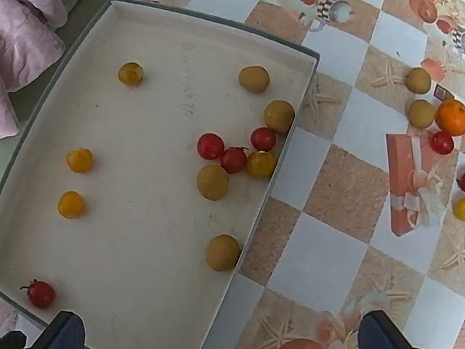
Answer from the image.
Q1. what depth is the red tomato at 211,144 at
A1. 24.7 centimetres.

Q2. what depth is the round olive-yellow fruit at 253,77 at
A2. 24.9 centimetres.

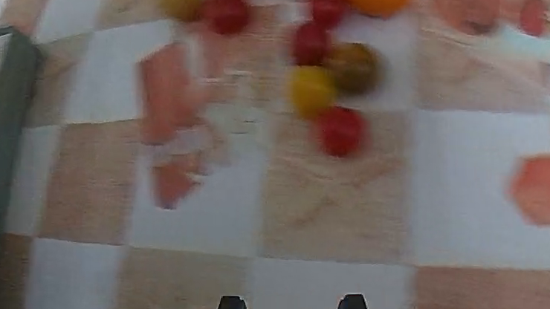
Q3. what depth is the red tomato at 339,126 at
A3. 17.9 centimetres.

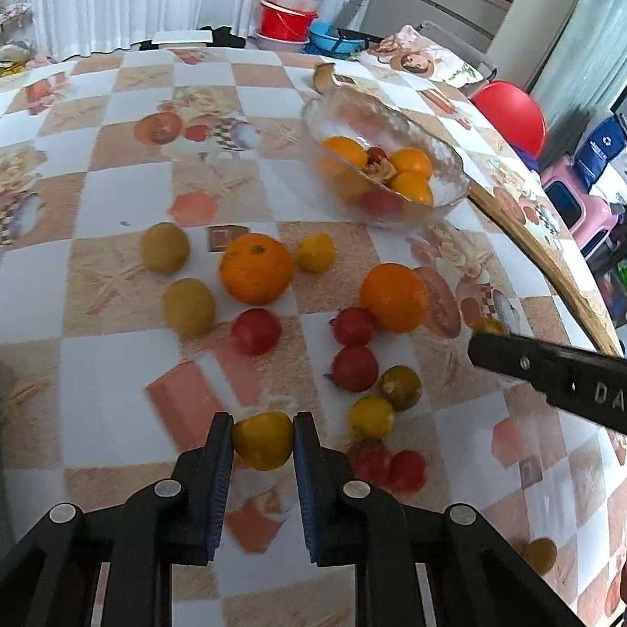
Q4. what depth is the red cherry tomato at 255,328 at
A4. 15.8 centimetres.

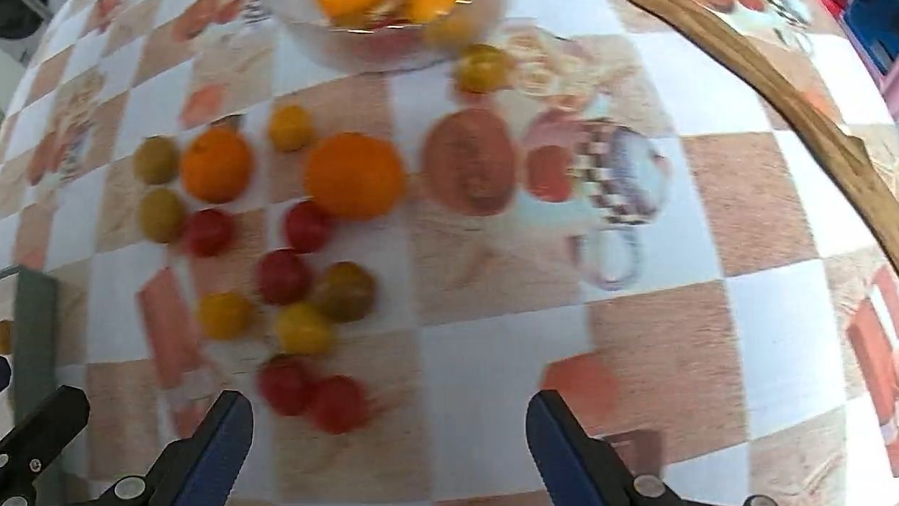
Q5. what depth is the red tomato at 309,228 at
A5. 17.2 centimetres.

